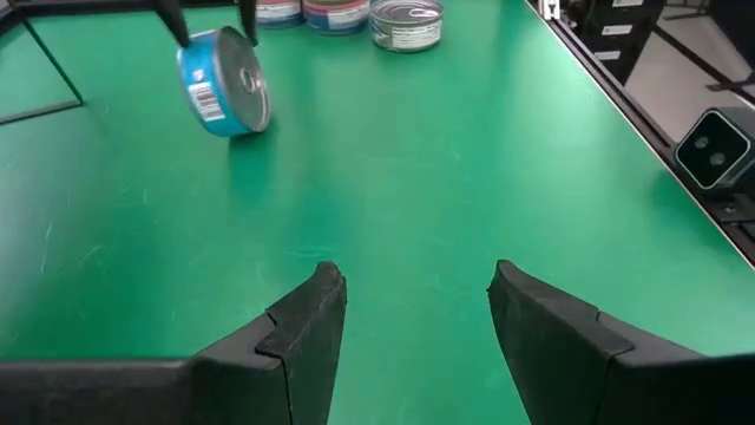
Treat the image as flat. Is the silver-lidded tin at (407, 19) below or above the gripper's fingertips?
above
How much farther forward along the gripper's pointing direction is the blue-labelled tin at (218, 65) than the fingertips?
21 cm
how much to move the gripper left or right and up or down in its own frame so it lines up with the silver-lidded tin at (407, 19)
right: 2 cm and up: 12 cm
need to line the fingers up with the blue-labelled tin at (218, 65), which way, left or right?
left
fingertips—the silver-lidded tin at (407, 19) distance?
40 cm
